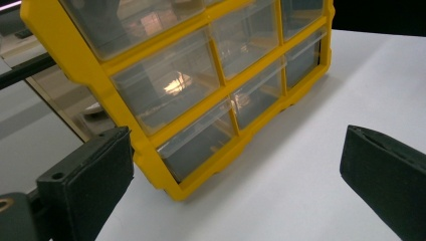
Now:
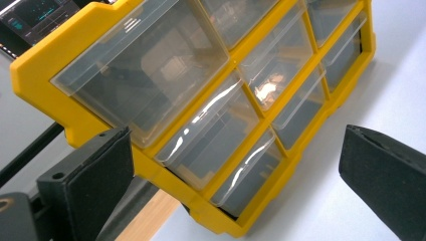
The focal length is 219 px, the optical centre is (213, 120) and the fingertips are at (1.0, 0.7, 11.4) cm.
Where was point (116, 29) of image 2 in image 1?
out of view
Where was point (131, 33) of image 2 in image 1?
out of view
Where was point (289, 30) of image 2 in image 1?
[262, 10]
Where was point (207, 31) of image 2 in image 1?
out of view
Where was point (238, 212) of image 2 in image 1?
[182, 177]
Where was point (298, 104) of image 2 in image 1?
[258, 84]
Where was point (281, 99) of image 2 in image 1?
[244, 75]
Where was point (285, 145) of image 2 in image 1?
[240, 124]
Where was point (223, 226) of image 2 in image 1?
[164, 182]
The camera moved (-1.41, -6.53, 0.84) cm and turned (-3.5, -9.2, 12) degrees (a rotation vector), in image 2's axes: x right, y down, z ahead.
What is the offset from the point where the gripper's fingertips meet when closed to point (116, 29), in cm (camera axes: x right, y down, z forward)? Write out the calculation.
In image 1: out of view, so can't triangulate
Estimated depth ≈ 14.2 cm
Right of the camera = (x − centre x) × depth ÷ focal length = (116 − 213) × 14.2 ÷ 219 = -6.3 cm
Down from the camera = (y − centre y) × depth ÷ focal length = (29 − 120) × 14.2 ÷ 219 = -5.9 cm
Offset = (right, down, depth) − fingertips = (-6.3, -5.9, 14.2) − (1.0, 0.7, 11.4) = (-7.3, -6.6, 2.8) cm
Between the fingers? no
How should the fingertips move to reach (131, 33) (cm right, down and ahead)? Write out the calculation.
In image 1: out of view, so can't triangulate
Estimated depth ≈ 14.8 cm
Right of the camera = (x − centre x) × depth ÷ focal length = (131 − 213) × 14.8 ÷ 219 = -5.5 cm
Down from the camera = (y − centre y) × depth ÷ focal length = (33 − 120) × 14.8 ÷ 219 = -5.9 cm
Offset = (right, down, depth) − fingertips = (-5.5, -5.9, 14.8) − (1.0, 0.7, 11.4) = (-6.5, -6.6, 3.4) cm
Between the fingers? no
